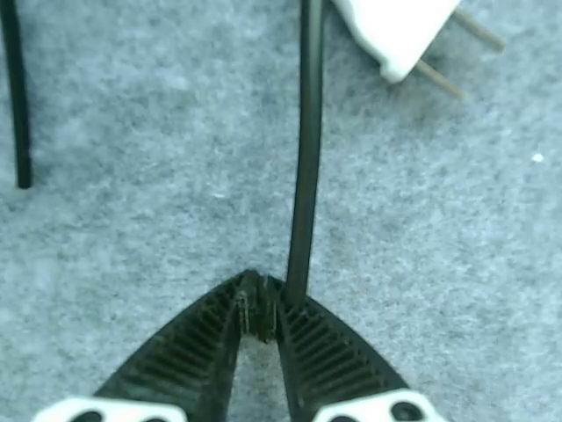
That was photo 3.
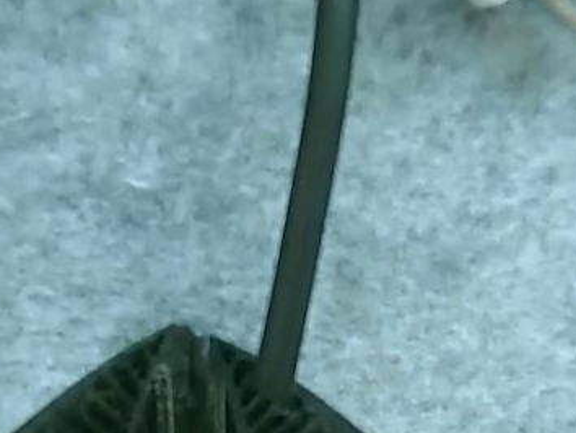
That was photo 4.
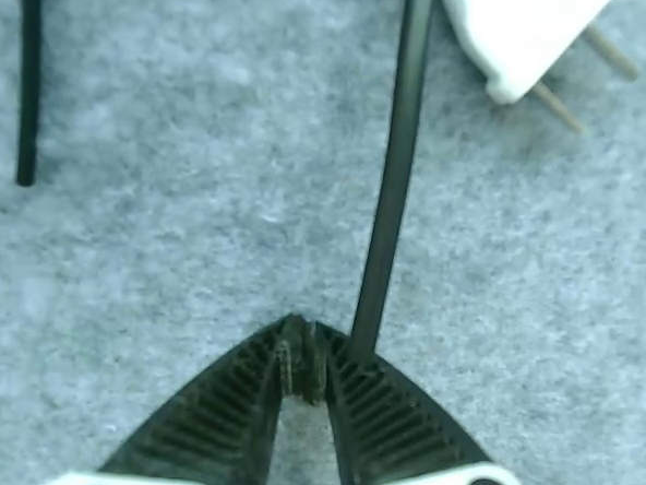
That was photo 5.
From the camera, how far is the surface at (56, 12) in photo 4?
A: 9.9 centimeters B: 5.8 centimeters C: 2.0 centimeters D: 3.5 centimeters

A

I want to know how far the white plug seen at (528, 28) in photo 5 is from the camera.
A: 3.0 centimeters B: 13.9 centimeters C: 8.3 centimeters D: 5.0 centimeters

C

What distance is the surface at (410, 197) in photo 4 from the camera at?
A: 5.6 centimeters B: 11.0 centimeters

B

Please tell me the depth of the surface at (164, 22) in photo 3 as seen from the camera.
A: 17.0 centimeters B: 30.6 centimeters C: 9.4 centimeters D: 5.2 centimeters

C

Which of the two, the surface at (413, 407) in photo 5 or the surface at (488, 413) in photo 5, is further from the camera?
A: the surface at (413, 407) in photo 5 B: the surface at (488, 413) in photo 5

B

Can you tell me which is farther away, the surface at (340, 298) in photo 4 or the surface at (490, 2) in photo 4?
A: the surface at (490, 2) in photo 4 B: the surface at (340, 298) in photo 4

B

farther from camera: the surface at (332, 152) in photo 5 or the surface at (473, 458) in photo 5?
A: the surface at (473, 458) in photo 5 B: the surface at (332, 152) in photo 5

B

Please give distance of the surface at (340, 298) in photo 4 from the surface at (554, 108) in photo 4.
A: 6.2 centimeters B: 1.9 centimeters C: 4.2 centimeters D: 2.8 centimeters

C

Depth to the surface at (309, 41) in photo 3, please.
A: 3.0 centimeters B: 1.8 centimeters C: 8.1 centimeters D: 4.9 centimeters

C

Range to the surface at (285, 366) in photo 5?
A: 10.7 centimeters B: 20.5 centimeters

A

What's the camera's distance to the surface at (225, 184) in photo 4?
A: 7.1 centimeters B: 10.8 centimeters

B

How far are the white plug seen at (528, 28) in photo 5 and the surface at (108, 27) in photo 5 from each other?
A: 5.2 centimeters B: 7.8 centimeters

B

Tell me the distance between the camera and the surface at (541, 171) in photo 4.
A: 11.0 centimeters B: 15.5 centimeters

A

